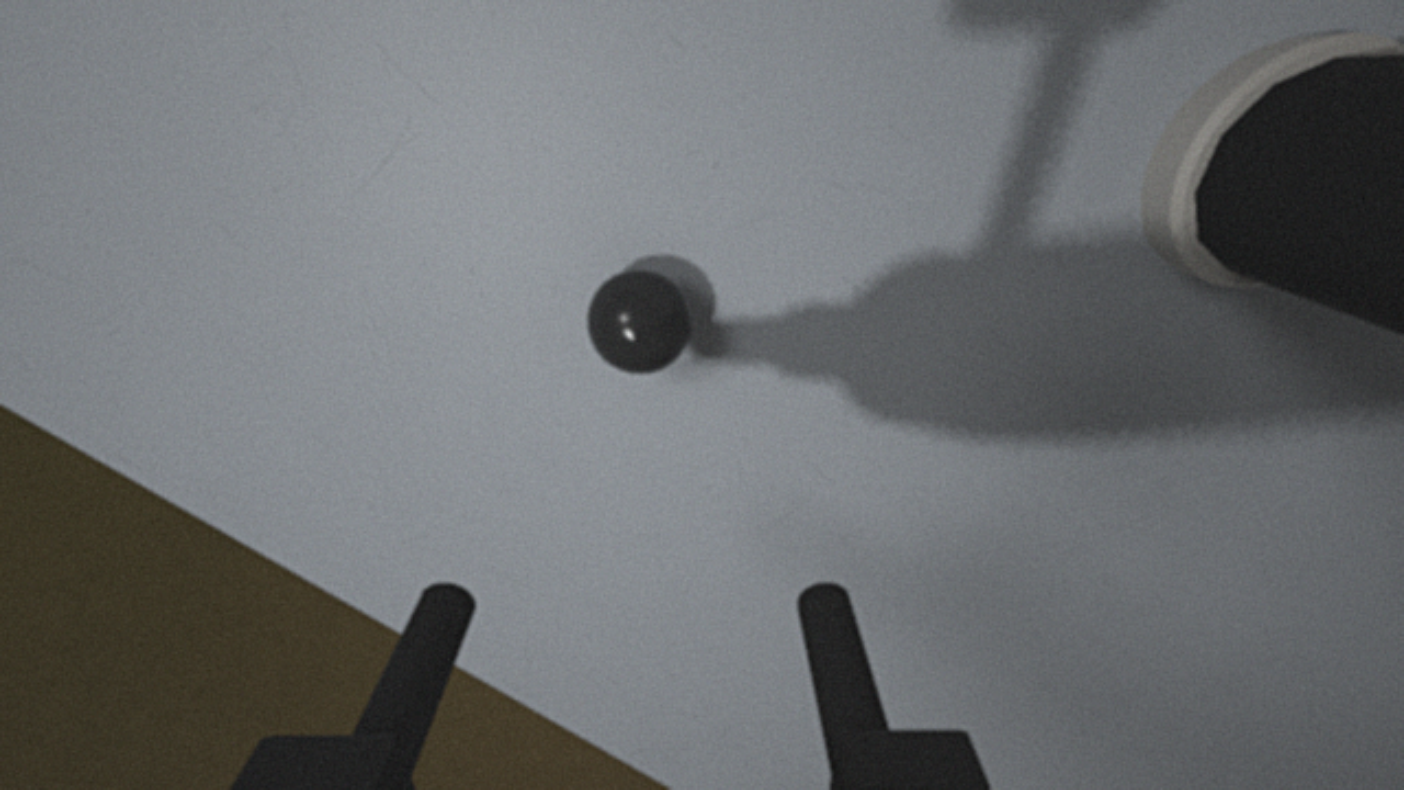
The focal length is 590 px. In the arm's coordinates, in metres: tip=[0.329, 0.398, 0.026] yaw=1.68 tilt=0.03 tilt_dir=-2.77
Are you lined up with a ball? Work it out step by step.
Ball: at (639, 321)
Spot straight below the gripper: (661, 369)
Error right in the picture ≈ -0.008 m
Error up in the picture ≈ 0.027 m
Picture right, in the arm's axes = (cos(yaw), sin(yaw)) = (cos(1.68), sin(1.68)) = (-0.109, 0.994)
Picture up, in the arm's axes = (-sin(yaw), cos(yaw)) = (-0.994, -0.109)
Move = error right × picture right + error up × picture up = -0.008 × (-0.109, 0.994) + 0.027 × (-0.994, -0.109) = (-0.026, -0.011) m
New position = tip + move = (0.329, 0.398) + (-0.026, -0.011) = (0.303, 0.387) m
Length of the move = √((-0.026)² + (-0.011)²) = 0.028 m
Lined up (within 0.02 m)? 0.028 ≥ 0.02, so no
